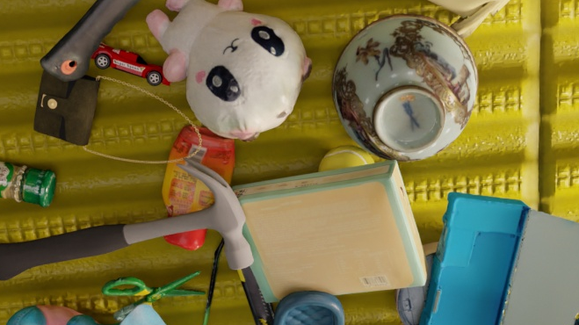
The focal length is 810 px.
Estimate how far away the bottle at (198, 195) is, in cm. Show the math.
Edge pixels: (211, 131), (169, 243)
Physical size ≈ 13.3 cm
Apparent size = √((211 − 169)² + (243 − 131)²) = 120 px
Distance from the camera = focal length × physical size ÷ apparent size = 810 × 13.3 ÷ 120 = 89.8 cm
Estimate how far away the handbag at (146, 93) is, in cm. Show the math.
Edge pixels: (95, 77), (201, 147)
Physical size ≈ 13.5 cm
Apparent size = √((201 − 95)² + (147 − 77)²) = 127 px
Distance from the camera = focal length × physical size ÷ apparent size = 810 × 13.5 ÷ 127 = 86.1 cm
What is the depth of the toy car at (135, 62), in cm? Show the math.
Edge pixels: (91, 57), (170, 83)
Physical size ≈ 8.7 cm
Apparent size = √((170 − 91)² + (83 − 57)²) = 83 px
Distance from the camera = focal length × physical size ÷ apparent size = 810 × 8.7 ÷ 83 = 84.9 cm
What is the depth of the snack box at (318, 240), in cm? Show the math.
Edge pixels: (250, 246), (415, 220)
Physical size ≈ 18.3 cm
Apparent size = √((415 − 250)² + (246 − 220)²) = 167 px
Distance from the camera = focal length × physical size ÷ apparent size = 810 × 18.3 ÷ 167 = 88.8 cm
